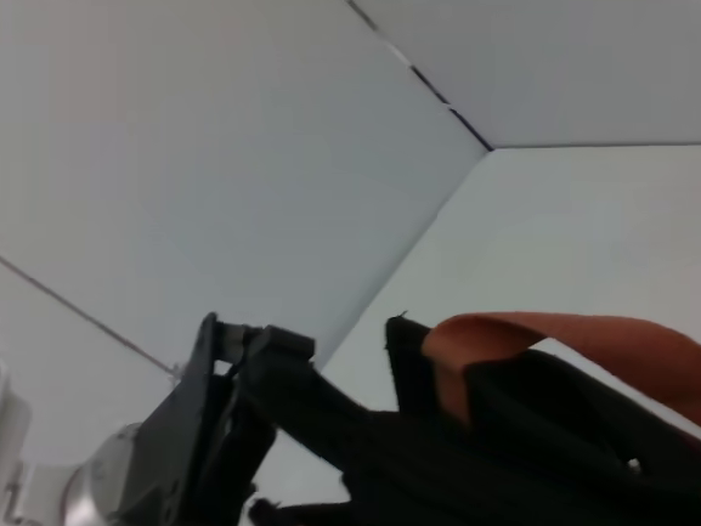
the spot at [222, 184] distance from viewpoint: 28.7 inches
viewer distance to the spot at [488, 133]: 31.0 inches
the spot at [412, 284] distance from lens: 29.7 inches
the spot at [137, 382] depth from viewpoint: 28.4 inches
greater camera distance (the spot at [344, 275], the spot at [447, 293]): the spot at [344, 275]
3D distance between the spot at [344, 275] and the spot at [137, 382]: 9.3 inches
